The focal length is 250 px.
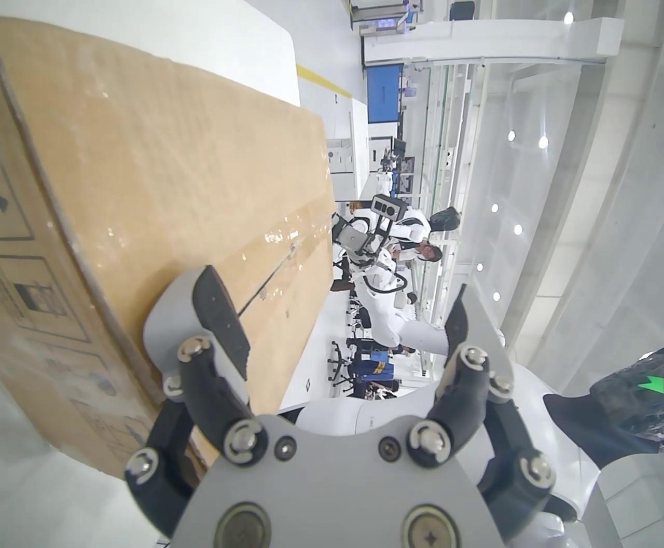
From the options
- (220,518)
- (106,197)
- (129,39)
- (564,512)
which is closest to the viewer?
(220,518)

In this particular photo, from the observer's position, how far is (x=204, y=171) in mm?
114

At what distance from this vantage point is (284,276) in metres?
0.22

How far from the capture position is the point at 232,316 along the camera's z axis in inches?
4.09

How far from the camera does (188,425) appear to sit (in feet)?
0.26

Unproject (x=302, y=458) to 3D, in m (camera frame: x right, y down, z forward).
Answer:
(-0.009, 0.043, 0.056)

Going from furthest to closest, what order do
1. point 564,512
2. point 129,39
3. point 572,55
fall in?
point 572,55 > point 564,512 > point 129,39

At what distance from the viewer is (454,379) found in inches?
3.04

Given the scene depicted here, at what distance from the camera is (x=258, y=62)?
1.410 ft

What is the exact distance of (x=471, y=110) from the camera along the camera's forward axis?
5330 mm

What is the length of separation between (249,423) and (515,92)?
288.11 inches

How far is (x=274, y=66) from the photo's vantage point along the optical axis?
1.614ft

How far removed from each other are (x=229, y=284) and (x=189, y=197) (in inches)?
2.01

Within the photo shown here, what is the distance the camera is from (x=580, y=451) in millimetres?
405

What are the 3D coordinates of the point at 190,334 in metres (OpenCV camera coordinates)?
(-0.049, 0.020, 0.081)

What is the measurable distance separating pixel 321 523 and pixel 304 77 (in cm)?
316.5

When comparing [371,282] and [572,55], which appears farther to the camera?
[572,55]

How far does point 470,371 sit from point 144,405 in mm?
121

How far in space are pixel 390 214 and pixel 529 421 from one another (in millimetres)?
465

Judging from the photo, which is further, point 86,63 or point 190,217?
point 190,217

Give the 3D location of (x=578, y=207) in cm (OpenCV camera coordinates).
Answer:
(424.1, -117.0, 414.1)
